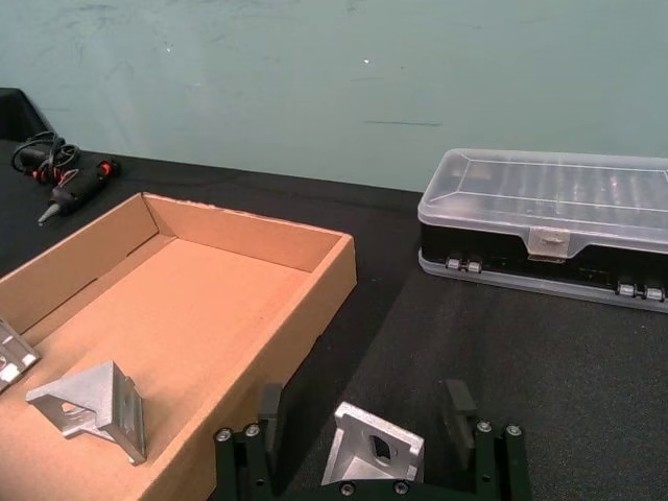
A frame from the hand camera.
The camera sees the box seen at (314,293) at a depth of 226 mm.
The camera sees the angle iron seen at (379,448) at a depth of 173 mm.
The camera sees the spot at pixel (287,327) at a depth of 208 mm.
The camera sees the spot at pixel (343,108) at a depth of 665 mm.
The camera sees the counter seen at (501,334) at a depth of 231 mm.
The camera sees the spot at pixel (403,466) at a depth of 167 mm.
